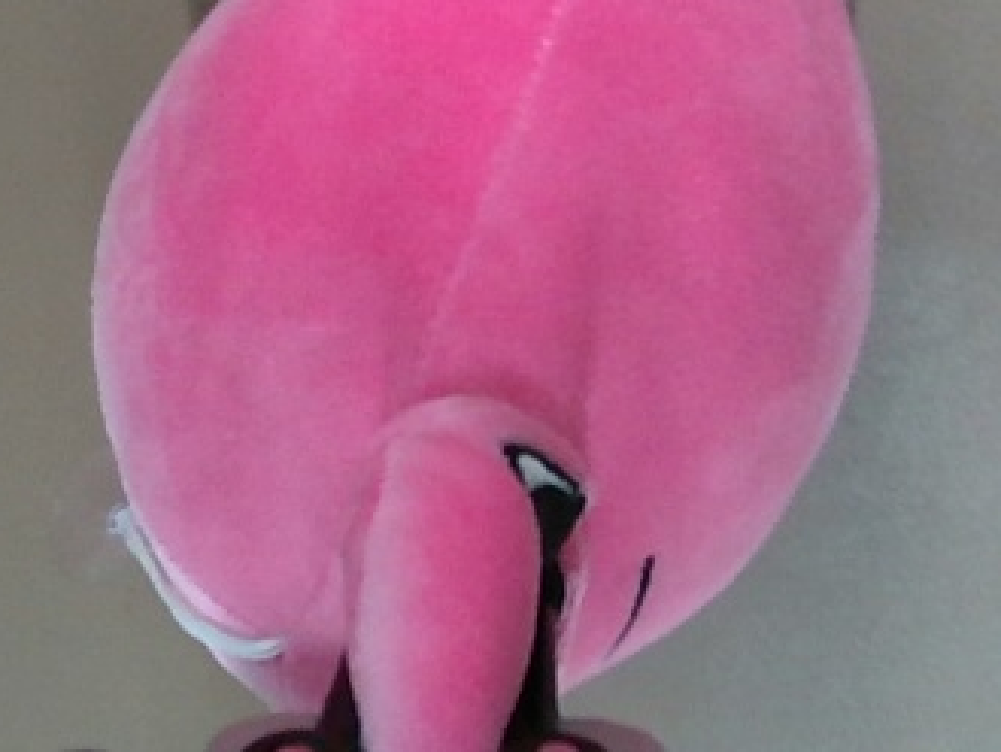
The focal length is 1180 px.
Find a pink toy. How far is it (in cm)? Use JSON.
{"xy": [495, 198], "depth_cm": 15.6}
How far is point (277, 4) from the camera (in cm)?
17.1
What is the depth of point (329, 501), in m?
0.156
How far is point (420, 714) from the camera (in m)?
0.123
